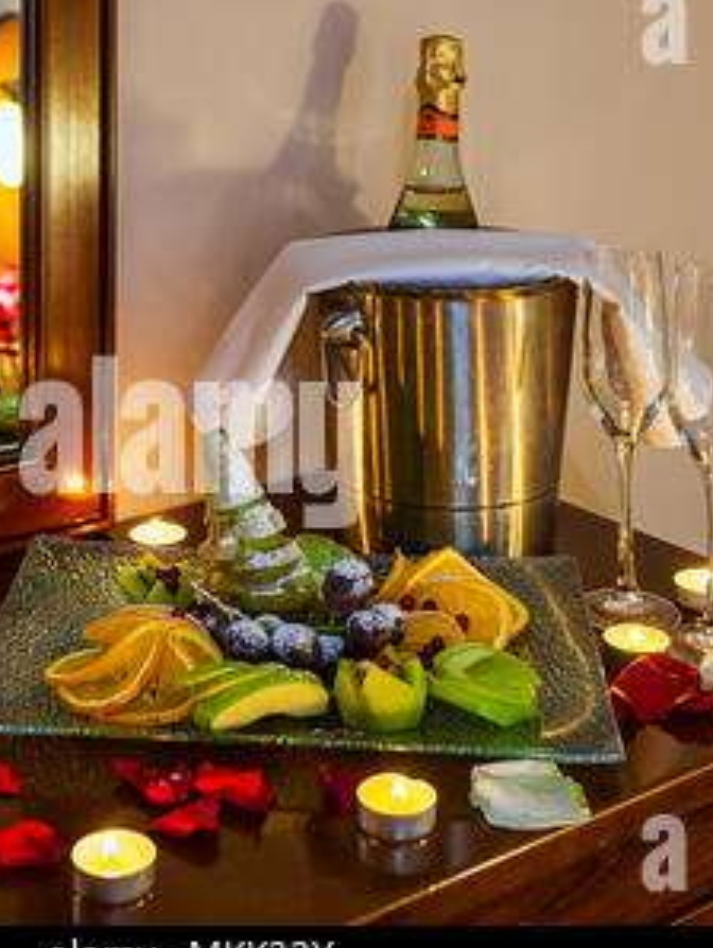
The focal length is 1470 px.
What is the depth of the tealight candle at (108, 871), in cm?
70.0
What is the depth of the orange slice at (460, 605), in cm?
91.6
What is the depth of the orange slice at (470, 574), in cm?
93.9
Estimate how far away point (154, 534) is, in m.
1.136
